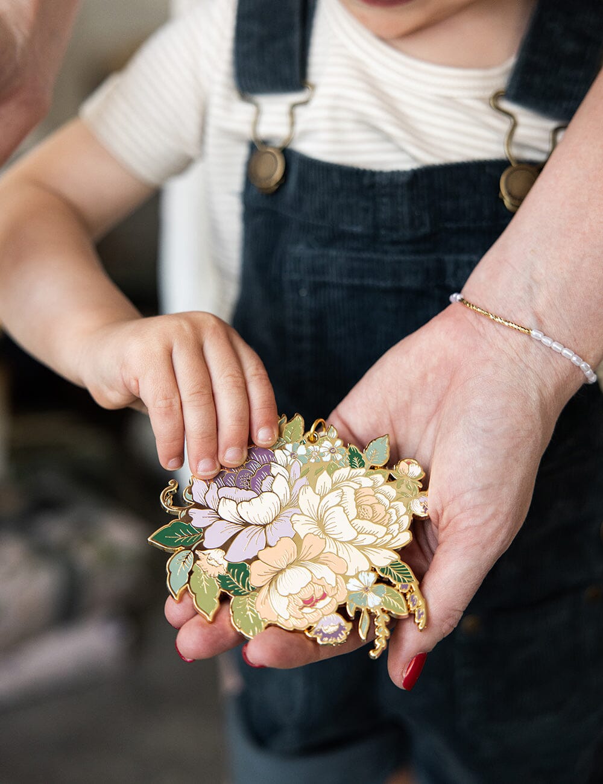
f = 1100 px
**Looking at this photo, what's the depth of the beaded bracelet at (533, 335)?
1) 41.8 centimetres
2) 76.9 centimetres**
1

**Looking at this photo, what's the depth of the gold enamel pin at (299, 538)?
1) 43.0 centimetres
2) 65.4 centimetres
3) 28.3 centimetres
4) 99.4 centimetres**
1

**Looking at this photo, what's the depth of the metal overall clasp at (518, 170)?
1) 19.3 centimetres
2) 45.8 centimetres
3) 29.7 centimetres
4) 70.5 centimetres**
2

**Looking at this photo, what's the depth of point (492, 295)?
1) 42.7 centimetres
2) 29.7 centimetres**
1

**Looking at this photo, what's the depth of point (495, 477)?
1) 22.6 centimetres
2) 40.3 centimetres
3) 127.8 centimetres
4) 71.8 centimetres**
2

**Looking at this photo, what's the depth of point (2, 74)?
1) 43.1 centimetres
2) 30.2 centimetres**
1

